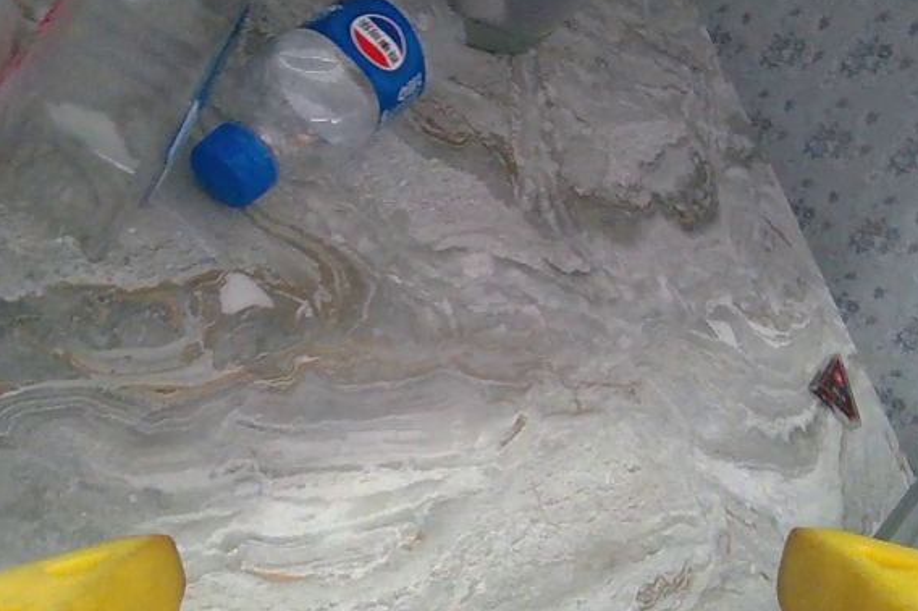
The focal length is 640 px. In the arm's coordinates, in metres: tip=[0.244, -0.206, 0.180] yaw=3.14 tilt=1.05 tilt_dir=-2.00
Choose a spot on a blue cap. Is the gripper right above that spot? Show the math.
Blue cap: pixel (231, 162)
Going straight down, the gripper lands at: (188, 609)
Error right in the picture: about -0.023 m, ignoring height (the point only appears right of the landing spot because of the viewpoint)
Error up in the picture: about 0.157 m
Picture right, in the arm's axes = (cos(yaw), sin(yaw)) = (cos(3.14), sin(3.14)) = (-1.000, 0.002)
Picture up, in the arm's axes = (-sin(yaw), cos(yaw)) = (-0.002, -1.000)
Move = error right * picture right + error up * picture up = -0.023 * (-1.000, 0.002) + 0.157 * (-0.002, -1.000) = (0.023, -0.157) m
Target = tip + move = (0.244, -0.206) + (0.023, -0.157) = (0.267, -0.363) m
Distance to move = sqrt(0.023^2 + (-0.157)^2) = 0.159 m
Lined up (within 0.02 m)? 0.159 >= 0.02, so no
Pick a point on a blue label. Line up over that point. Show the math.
Blue label: pixel (366, 25)
Going straight down, the gripper lands at: (188, 609)
Error right in the picture: about 0.014 m
Error up in the picture: about 0.233 m
Picture right, in the arm's axes = (cos(yaw), sin(yaw)) = (cos(3.14), sin(3.14)) = (-1.000, 0.002)
Picture up, in the arm's axes = (-sin(yaw), cos(yaw)) = (-0.002, -1.000)
Move = error right * picture right + error up * picture up = 0.014 * (-1.000, 0.002) + 0.233 * (-0.002, -1.000) = (-0.014, -0.233) m
Target = tip + move = (0.244, -0.206) + (-0.014, -0.233) = (0.230, -0.439) m
Distance to move = sqrt((-0.014)^2 + (-0.233)^2) = 0.233 m
Already lined up (within 0.02 m)? 0.233 >= 0.02, so no
